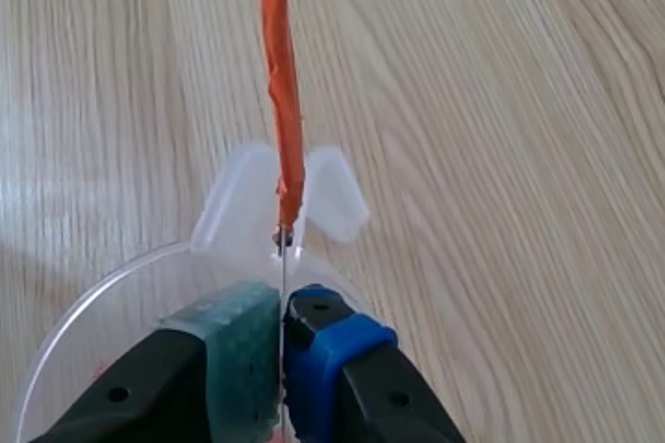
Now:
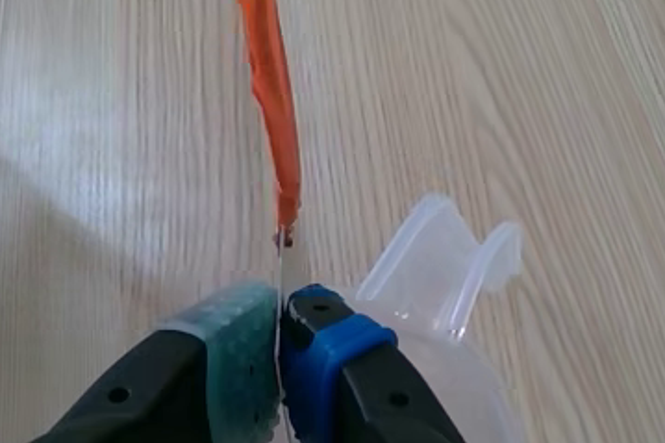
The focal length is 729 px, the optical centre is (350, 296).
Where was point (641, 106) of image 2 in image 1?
[531, 50]
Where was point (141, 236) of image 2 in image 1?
[43, 234]
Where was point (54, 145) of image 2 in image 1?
out of view
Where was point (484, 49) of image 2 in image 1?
[372, 11]
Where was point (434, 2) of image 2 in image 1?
out of view
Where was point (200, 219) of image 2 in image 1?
[100, 211]
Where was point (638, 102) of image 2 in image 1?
[527, 46]
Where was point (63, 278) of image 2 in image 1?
out of view
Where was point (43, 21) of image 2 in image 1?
out of view
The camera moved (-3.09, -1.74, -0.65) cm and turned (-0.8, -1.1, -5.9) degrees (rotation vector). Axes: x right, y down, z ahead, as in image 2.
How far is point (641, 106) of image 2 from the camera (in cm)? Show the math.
Match in image 1: (531, 50)
Lens distortion: small
With the camera's turn undone = (531, 50) rotated by (0.8, 1.1, 5.9) degrees = (572, 58)
Parallax in x = 572 - 641 = -69 px
Pixels from centre = 572 - 350 = 222 px
Depth = (focal length · move right - pixels from centre · move ahead) / parallax = (729 · (-3.09) - 222 · (-0.65)) / (-69) = (-2252.61 - (-144.3)) / (-69) = -2108.31 / (-69) = 30.6 cm
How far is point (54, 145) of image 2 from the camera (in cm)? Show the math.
Match in image 1: out of view, so can't triangulate
Depth by eye ≈ 34.7 cm
